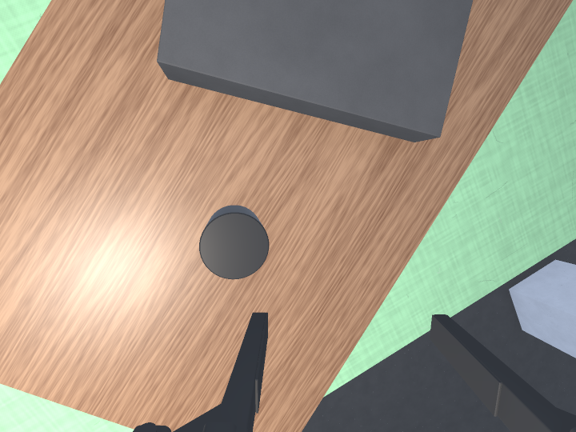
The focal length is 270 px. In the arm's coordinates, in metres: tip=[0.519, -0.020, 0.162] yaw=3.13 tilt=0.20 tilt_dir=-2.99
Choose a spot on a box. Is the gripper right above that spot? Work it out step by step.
Box: pixel (323, 57)
Where the gripper would land: (284, 244)
Error right in the picture ≈ 0.020 m
Error up in the picture ≈ 0.145 m
Picture right, in the arm's axes = (cos(yaw), sin(yaw)) = (cos(3.13), sin(3.13)) = (-1.000, 0.012)
Picture up, in the arm's axes = (-sin(yaw), cos(yaw)) = (-0.012, -1.000)
Move = error right · picture right + error up · picture up = 0.020 · (-1.000, 0.012) + 0.145 · (-0.012, -1.000) = (-0.022, -0.145) m
New position = tip + move = (0.519, -0.020) + (-0.022, -0.145) = (0.497, -0.165) m
Distance to move = √((-0.022)² + (-0.145)²) = 0.147 m
Lined up (within 0.02 m)? 0.147 ≥ 0.02, so no
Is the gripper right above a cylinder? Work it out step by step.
Cylinder: pixel (234, 242)
Where the gripper would land: (284, 244)
Error right in the picture ≈ -0.044 m
Error up in the picture ≈ 0.015 m
Picture right, in the arm's axes = (cos(yaw), sin(yaw)) = (cos(3.13), sin(3.13)) = (-1.000, 0.012)
Picture up, in the arm's axes = (-sin(yaw), cos(yaw)) = (-0.012, -1.000)
Move = error right · picture right + error up · picture up = -0.044 · (-1.000, 0.012) + 0.015 · (-0.012, -1.000) = (0.044, -0.016) m
New position = tip + move = (0.519, -0.020) + (0.044, -0.016) = (0.563, -0.036) m
Distance to move = √(0.044² + (-0.016)²) = 0.047 m
Lined up (within 0.02 m)? 0.047 ≥ 0.02, so no
